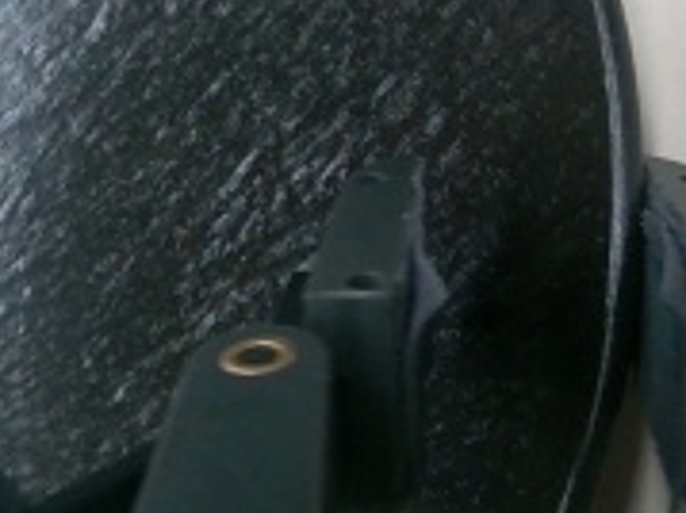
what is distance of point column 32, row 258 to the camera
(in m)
~0.20 m
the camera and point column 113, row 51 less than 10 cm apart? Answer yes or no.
no
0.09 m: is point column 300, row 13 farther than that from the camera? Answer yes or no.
yes
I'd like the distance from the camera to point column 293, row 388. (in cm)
~7 cm
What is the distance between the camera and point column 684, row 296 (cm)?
~8 cm
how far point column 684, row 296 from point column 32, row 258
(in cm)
~16 cm
